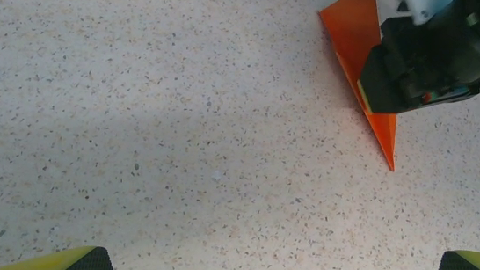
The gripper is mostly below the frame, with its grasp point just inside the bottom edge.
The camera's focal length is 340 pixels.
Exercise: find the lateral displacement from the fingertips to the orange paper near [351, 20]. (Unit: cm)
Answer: Right: 8.1 cm.
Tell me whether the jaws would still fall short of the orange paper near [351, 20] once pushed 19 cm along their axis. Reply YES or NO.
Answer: YES.
